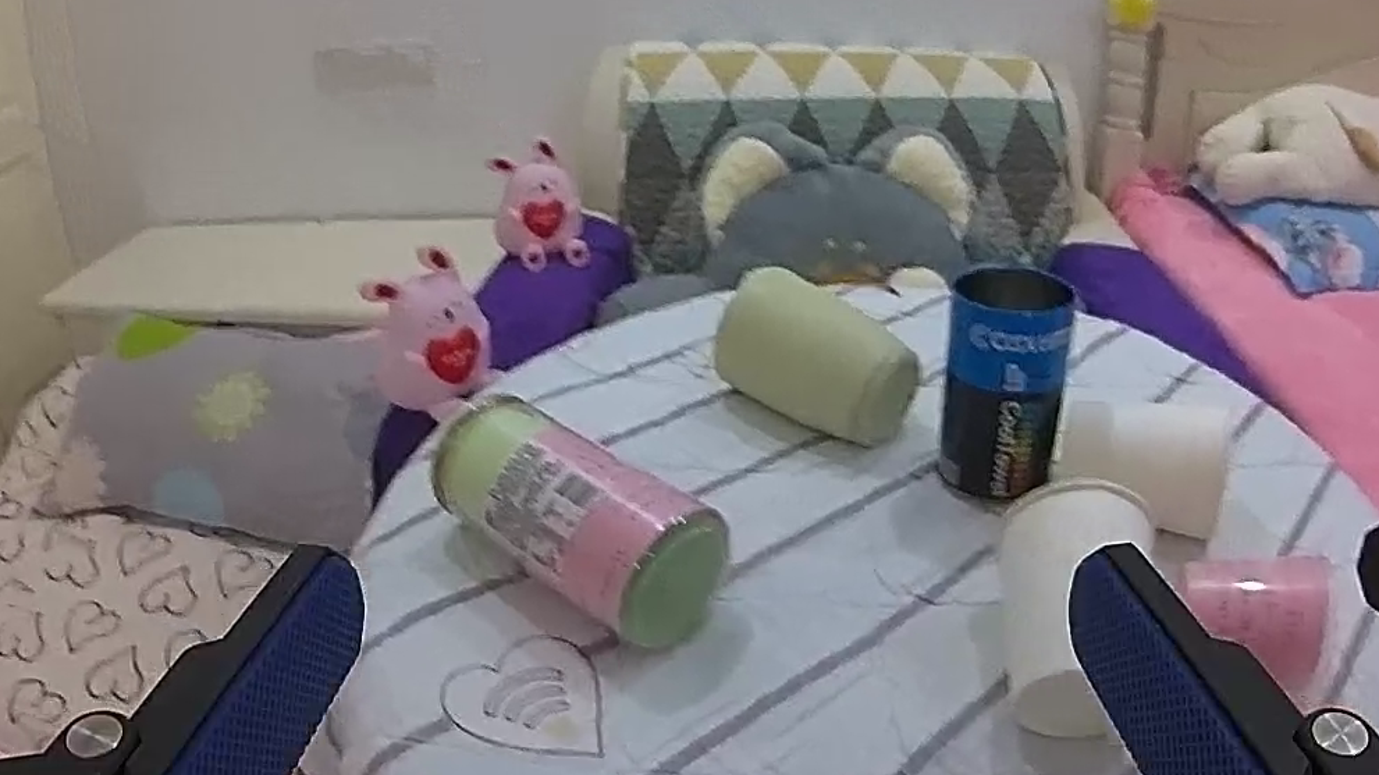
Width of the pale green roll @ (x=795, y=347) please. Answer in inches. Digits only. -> 2.9
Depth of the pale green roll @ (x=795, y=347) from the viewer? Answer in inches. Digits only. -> 18.8
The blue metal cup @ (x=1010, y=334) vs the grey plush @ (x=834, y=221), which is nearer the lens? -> blue metal cup
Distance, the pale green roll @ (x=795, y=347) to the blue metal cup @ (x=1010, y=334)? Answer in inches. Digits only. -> 5.1
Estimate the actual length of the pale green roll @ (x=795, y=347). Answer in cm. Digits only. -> 11.9
